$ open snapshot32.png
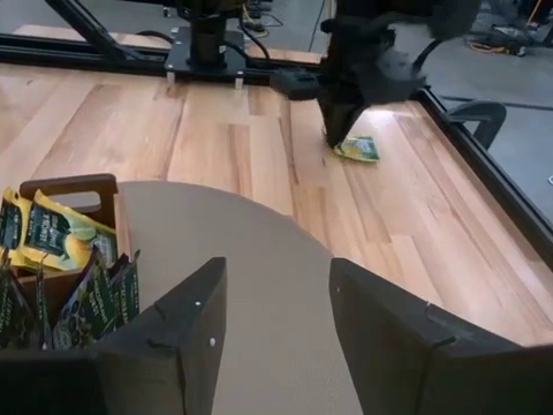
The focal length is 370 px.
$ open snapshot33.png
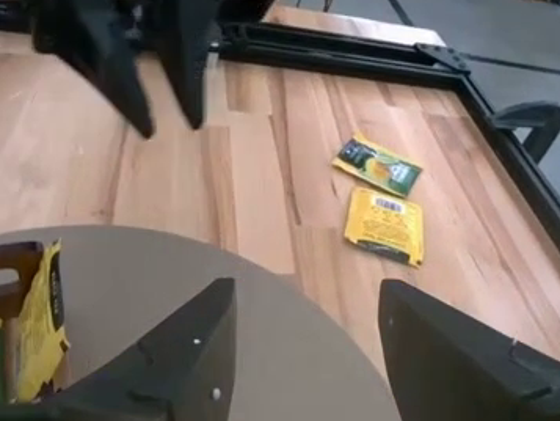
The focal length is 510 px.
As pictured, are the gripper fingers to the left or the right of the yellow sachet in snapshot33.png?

left

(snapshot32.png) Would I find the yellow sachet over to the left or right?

left

